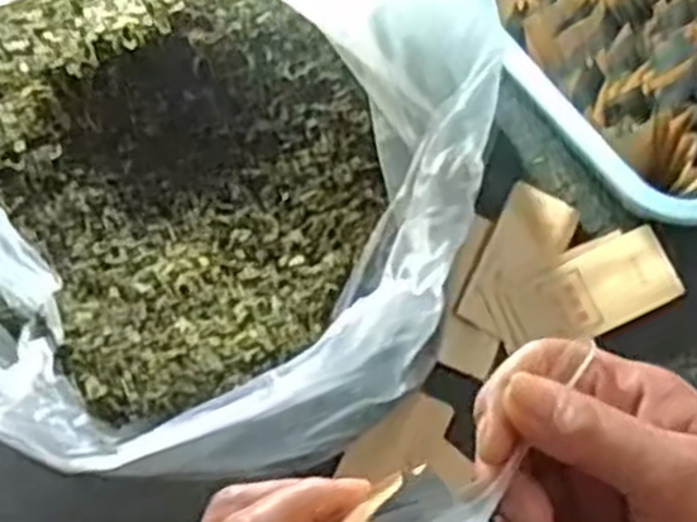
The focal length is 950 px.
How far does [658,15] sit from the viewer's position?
63.6 cm

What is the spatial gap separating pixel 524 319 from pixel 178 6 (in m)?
0.307

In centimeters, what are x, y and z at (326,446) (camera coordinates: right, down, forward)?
(-1.2, 10.2, 52.5)

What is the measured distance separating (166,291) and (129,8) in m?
0.178

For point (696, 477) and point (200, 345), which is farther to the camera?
point (200, 345)

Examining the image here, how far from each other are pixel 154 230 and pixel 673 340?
36.3 centimetres

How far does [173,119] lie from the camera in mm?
612

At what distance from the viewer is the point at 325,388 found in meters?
0.483

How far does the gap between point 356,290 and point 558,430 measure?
0.246 meters

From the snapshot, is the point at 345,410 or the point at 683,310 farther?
the point at 683,310

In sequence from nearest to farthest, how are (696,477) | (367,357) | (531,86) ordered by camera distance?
(696,477)
(367,357)
(531,86)

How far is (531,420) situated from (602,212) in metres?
0.424

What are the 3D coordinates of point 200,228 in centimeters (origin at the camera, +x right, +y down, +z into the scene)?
(-9.3, -2.1, 60.1)

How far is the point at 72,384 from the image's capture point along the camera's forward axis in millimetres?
494

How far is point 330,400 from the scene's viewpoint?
1.608ft

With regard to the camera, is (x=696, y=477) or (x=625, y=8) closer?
(x=696, y=477)

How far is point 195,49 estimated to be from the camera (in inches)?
22.97

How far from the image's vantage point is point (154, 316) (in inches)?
21.45

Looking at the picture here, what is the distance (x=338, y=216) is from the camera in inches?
22.19

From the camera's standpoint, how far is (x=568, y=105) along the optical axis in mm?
617

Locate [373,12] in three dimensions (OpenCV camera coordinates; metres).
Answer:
(0.015, -0.152, 0.568)

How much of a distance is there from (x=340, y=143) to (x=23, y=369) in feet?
0.730

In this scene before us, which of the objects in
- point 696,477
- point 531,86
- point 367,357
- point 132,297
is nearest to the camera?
point 696,477
